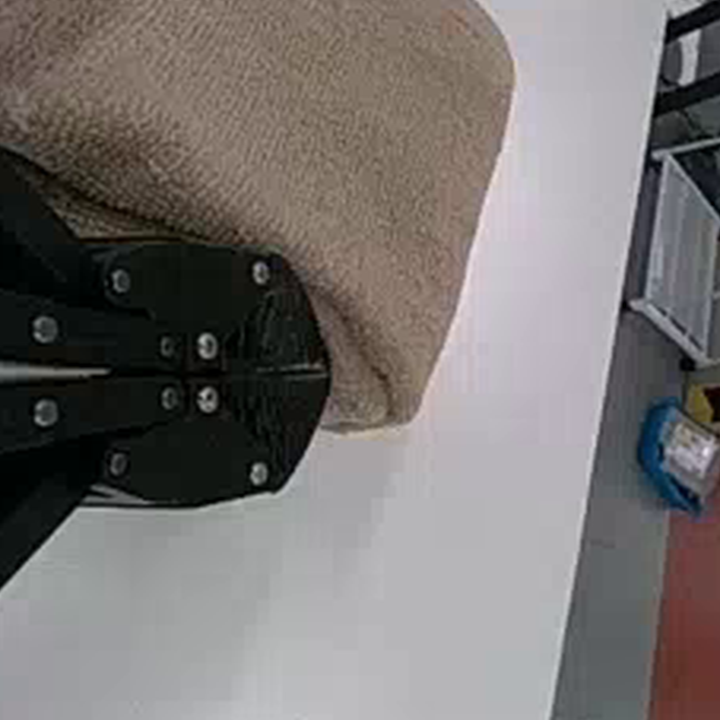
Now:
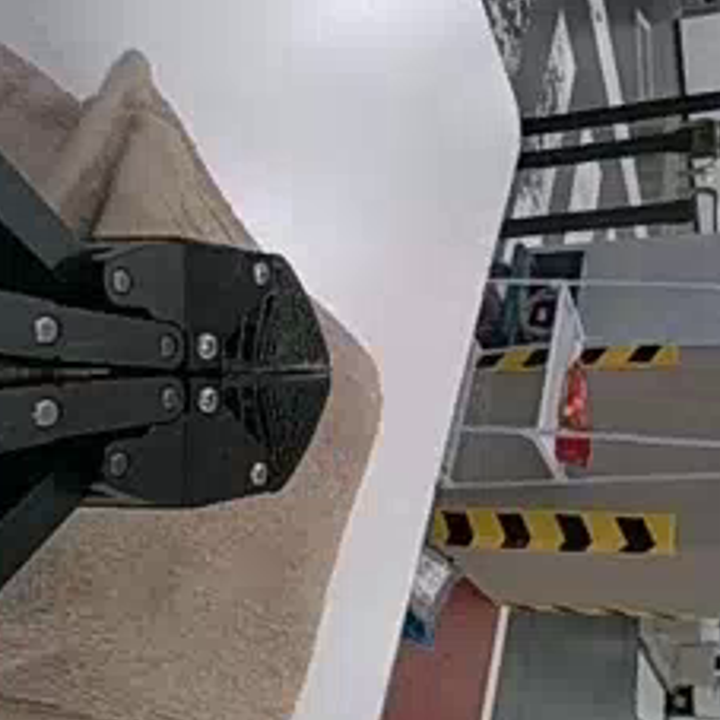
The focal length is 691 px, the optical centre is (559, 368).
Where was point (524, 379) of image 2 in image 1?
out of view
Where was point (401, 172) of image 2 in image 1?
out of view
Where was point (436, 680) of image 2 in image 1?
[719, 555]
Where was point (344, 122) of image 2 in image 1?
out of view
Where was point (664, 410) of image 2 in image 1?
out of view
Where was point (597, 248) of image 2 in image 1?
out of view
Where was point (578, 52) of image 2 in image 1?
out of view
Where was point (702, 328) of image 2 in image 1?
out of view
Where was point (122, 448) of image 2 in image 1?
on the gripper
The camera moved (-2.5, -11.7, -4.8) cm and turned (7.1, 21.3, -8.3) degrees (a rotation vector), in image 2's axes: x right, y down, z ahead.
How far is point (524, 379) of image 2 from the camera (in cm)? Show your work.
In image 1: out of view, so can't triangulate
Depth by eye ~ 243.6 cm
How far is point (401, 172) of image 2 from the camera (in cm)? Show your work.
In image 1: out of view, so can't triangulate
Depth by eye ~ 45.7 cm
